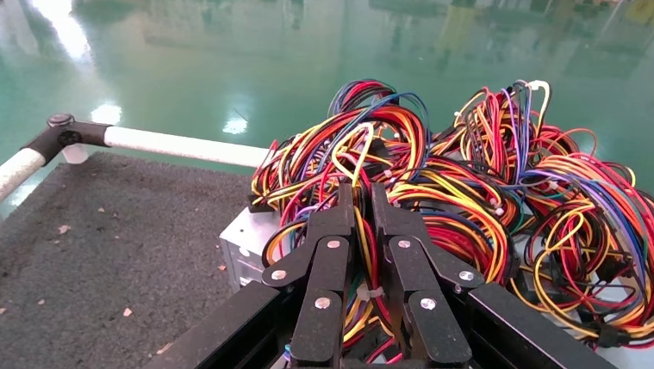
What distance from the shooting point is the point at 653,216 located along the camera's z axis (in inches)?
8.50

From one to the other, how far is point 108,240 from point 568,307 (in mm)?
478

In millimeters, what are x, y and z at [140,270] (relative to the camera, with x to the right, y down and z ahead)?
(-211, 98, 431)

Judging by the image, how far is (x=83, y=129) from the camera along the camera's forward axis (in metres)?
0.502

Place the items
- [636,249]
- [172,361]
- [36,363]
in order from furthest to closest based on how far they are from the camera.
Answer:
[36,363]
[636,249]
[172,361]

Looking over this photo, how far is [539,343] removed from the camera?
8.0 centimetres

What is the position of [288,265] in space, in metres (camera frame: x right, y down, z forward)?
(-0.011, 0.024, 0.112)

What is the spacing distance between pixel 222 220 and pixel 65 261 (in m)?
0.177

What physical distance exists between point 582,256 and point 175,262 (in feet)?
1.329

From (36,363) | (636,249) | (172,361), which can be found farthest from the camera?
(36,363)

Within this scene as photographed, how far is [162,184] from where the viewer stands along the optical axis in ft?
1.696

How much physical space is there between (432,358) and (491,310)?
25 mm

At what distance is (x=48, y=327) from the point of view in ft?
1.262

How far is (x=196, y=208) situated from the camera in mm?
494

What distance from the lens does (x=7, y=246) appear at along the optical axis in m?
0.443

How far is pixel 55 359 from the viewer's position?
1.195ft

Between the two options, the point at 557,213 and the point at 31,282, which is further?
the point at 31,282

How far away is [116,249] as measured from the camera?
44.7 centimetres

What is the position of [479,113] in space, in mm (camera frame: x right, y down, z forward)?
(134, -63, 324)

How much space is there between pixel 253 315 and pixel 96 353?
0.372 metres

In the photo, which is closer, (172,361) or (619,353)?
(172,361)

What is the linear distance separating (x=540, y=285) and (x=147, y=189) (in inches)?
18.49
